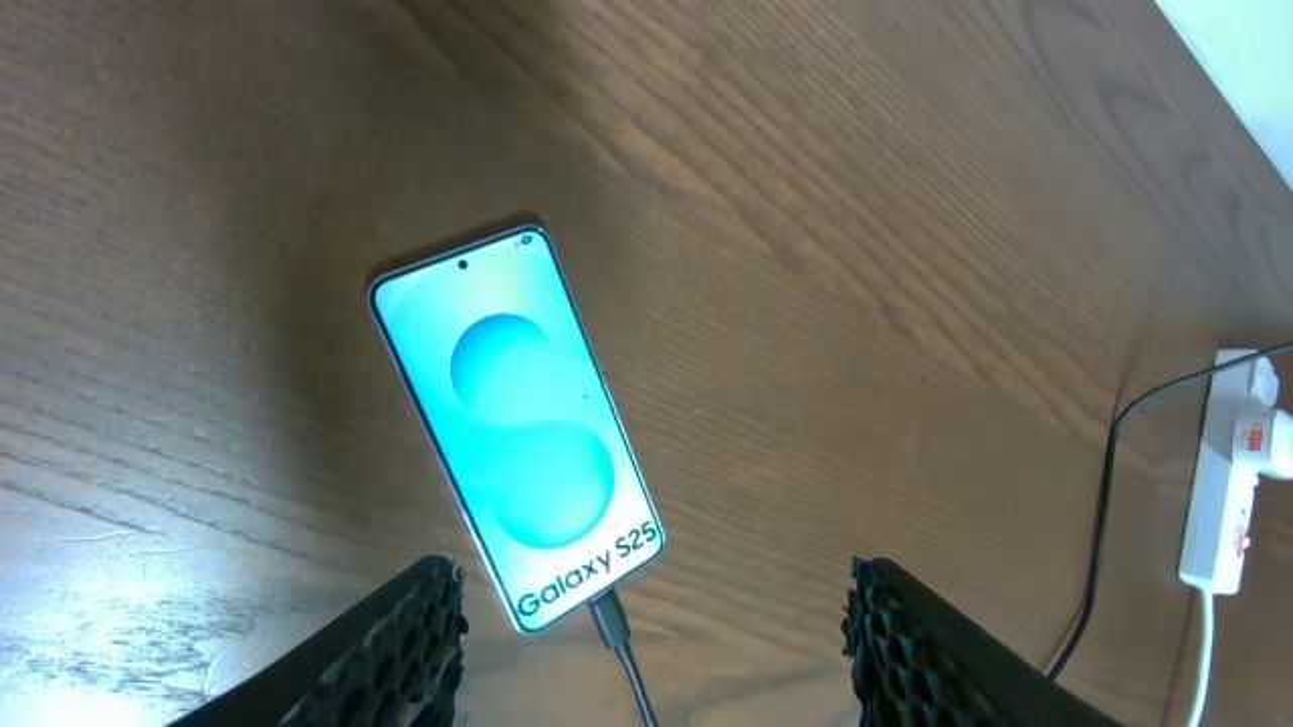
Would taping a card over the right half of the image leave the white adapter at (1245, 443) mostly uncovered?
Answer:
no
If a robot misplaced the phone at (473, 309) onto the white adapter at (1245, 443)'s location, which direction in the image fixes it, left or right?
Answer:
left
